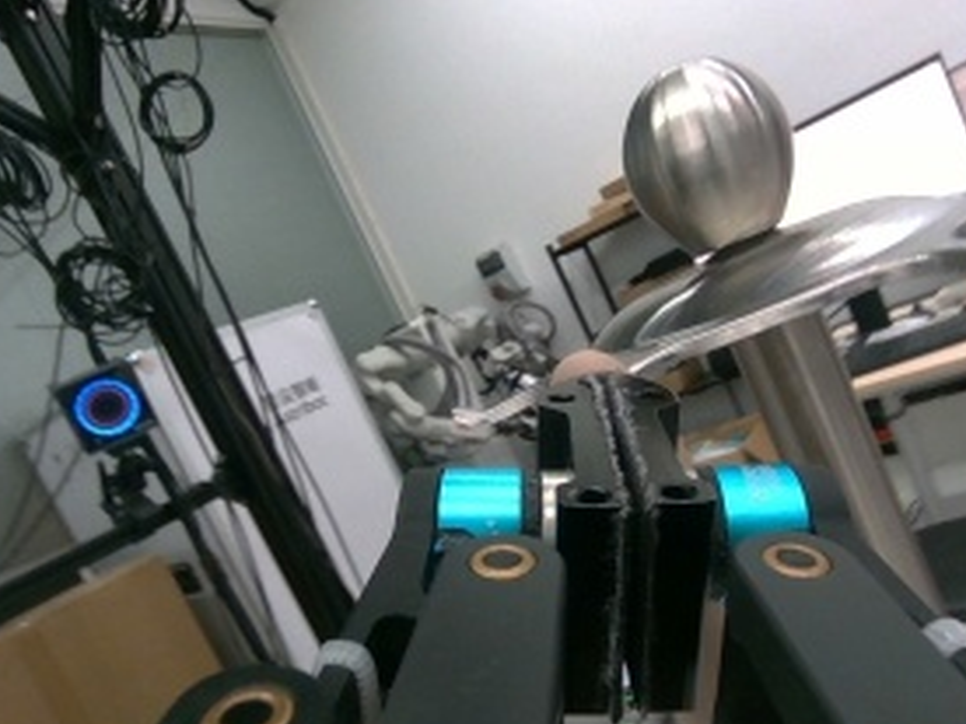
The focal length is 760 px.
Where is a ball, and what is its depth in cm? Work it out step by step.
Pixel: (705, 152)
Opposite edges: (708, 61), (708, 253)
Size in pixels = 253 - 61 = 192 px
Physical size ≈ 3.5 cm
Depth = focal length · physical size / size in pixels = 760 · 3.5 / 192 = 13.9 cm
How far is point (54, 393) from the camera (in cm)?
122.2
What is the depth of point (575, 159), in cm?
312.5
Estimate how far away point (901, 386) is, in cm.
141.6
